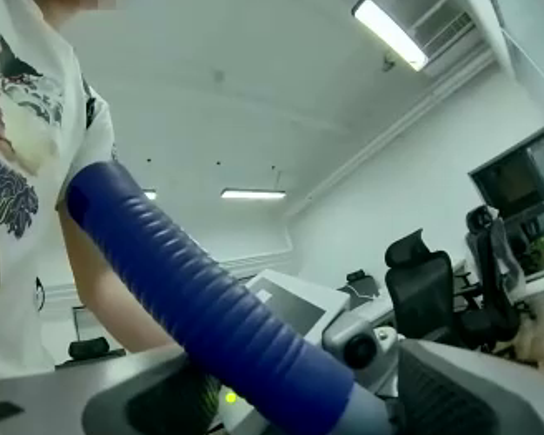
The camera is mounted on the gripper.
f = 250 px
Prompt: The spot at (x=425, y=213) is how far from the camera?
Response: 3.50 meters, roughly.

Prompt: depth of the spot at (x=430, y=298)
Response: The depth is 1.18 meters.

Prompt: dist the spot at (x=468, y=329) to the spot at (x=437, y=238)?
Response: It's about 2.46 meters.

